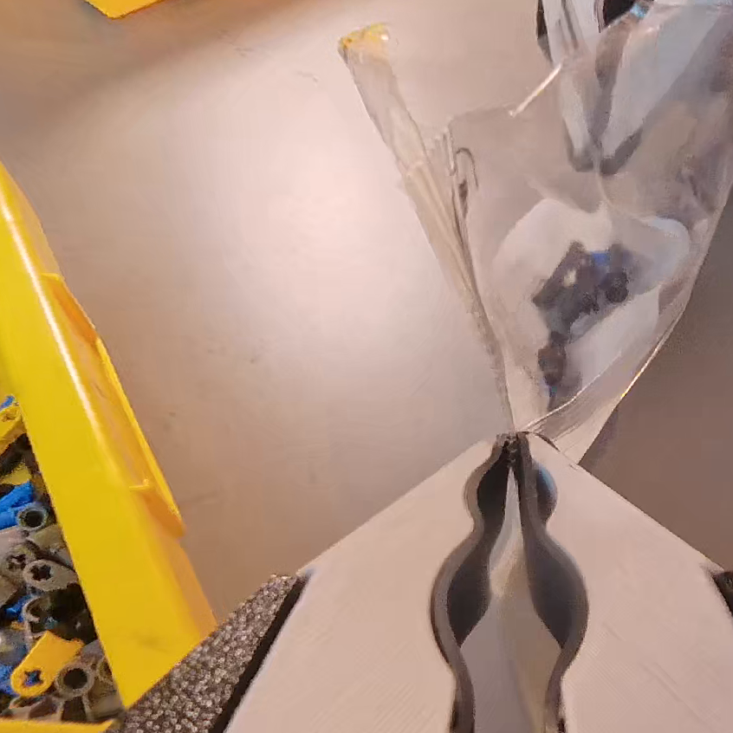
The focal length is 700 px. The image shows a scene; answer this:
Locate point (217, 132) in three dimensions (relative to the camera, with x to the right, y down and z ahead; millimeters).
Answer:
(-56, -91, 345)

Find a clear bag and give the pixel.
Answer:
(582, 233)

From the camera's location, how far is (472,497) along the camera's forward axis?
0.11m

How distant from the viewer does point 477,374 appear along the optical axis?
23.7 cm

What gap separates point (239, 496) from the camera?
0.719 feet

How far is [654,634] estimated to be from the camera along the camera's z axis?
7.6cm

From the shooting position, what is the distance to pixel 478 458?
12.0 centimetres

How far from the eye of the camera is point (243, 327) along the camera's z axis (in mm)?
266

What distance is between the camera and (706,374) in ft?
0.73

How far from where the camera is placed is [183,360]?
0.26 metres
